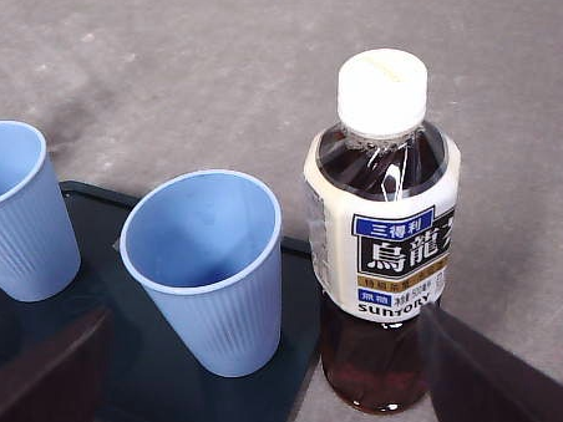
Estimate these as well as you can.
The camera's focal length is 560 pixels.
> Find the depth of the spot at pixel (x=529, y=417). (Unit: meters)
0.081m
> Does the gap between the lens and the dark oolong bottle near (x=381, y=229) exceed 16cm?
yes
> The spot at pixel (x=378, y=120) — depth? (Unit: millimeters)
191mm
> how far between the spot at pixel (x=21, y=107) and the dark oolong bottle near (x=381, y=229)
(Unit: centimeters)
47.7cm
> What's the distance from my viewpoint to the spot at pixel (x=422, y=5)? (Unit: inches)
24.1in
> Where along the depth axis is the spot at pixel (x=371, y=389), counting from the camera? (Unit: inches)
12.0in
